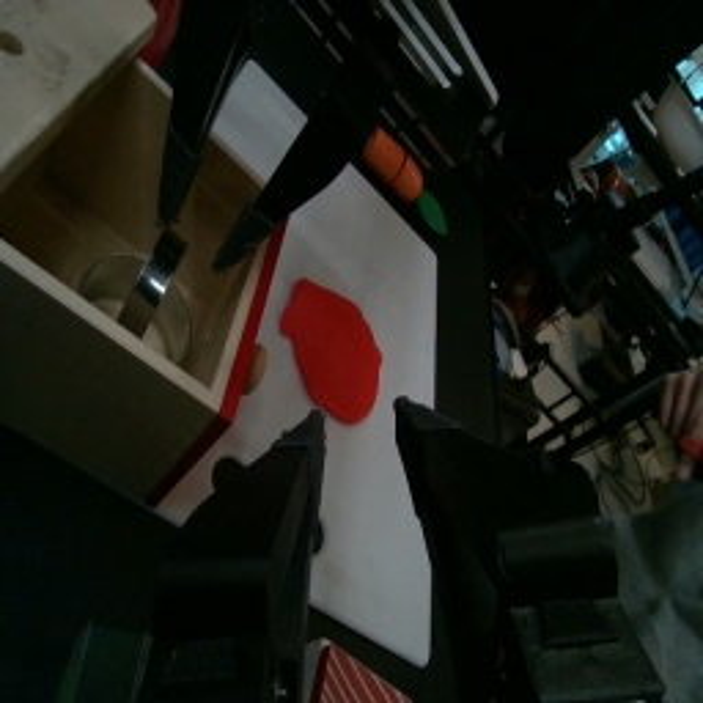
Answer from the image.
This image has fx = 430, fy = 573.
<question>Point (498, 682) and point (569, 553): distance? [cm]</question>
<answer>They're about 2 cm apart.</answer>
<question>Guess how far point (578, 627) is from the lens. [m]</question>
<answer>About 0.07 m.</answer>
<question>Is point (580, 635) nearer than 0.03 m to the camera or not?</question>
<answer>No.</answer>
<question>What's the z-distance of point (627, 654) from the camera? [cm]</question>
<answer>Close to 7 cm.</answer>
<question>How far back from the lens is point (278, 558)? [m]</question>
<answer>It's 0.08 m away.</answer>
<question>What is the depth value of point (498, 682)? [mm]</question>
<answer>It's about 78 mm away.</answer>
